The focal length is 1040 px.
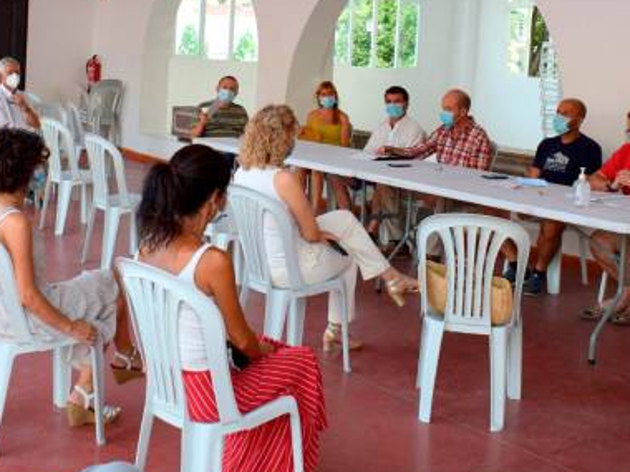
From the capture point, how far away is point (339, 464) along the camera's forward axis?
3.57 m

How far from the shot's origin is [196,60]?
14.8m

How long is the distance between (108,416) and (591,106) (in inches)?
171

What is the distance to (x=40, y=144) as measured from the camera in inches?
137

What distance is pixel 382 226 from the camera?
7.54m

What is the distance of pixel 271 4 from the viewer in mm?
9715

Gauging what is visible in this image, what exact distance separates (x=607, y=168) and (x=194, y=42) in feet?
32.8

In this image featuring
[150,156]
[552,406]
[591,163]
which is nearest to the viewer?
[552,406]

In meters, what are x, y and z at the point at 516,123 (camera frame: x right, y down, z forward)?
(3.12, -1.75, 16.11)

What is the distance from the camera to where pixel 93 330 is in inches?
136

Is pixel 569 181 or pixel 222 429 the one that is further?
pixel 569 181

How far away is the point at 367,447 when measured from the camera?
3.73 m

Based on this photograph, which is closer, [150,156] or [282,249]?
[282,249]

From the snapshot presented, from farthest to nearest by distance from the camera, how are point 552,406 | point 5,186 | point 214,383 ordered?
point 552,406
point 5,186
point 214,383

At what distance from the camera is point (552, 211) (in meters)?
5.00

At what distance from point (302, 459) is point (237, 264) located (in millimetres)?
2565

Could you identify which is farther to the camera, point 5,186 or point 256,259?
point 256,259

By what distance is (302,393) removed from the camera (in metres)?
3.06

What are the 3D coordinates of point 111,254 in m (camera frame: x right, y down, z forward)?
(-1.24, 0.11, 6.35)

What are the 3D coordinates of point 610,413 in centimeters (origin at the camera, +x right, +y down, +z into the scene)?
(120, 72, 428)

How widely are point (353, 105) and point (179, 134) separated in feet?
17.4

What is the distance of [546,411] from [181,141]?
7.27 m

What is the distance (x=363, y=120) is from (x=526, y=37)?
9.11ft
